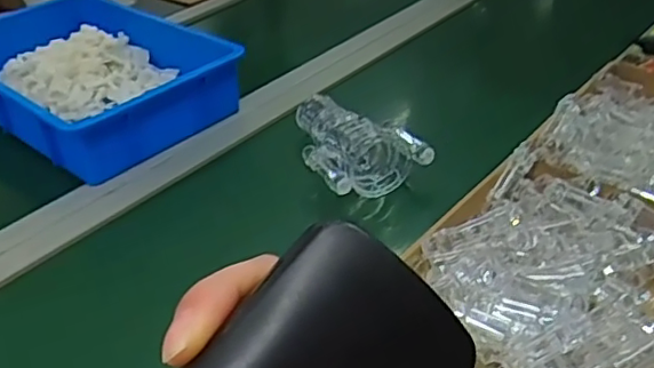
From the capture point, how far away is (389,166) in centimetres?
80.2

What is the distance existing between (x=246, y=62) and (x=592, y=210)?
1.228 metres

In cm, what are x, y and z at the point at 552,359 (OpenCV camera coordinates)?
(17.0, 13.2, 51.1)

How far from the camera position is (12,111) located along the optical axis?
35.03 inches

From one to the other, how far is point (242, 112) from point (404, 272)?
0.818 metres

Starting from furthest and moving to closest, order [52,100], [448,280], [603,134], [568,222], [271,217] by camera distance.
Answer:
[52,100], [271,217], [603,134], [568,222], [448,280]

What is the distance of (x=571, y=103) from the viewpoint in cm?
81.3

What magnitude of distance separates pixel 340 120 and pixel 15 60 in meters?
0.531

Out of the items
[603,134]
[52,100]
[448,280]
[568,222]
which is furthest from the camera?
[52,100]

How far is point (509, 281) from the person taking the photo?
552mm

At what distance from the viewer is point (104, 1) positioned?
1.106 meters

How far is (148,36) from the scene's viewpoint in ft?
3.508

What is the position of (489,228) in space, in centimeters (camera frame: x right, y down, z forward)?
(15.2, 4.1, 63.9)

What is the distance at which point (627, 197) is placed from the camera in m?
0.676

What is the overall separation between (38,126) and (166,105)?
15.7cm

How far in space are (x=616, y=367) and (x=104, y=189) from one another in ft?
1.982

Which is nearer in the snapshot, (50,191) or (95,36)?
(50,191)

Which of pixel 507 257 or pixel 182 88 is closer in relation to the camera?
pixel 507 257

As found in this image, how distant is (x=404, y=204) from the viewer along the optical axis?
820mm

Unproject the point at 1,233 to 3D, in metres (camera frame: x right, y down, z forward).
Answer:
(-0.355, 0.054, 0.743)

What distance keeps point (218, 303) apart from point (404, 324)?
0.147 ft

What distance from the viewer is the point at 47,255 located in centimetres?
76.6
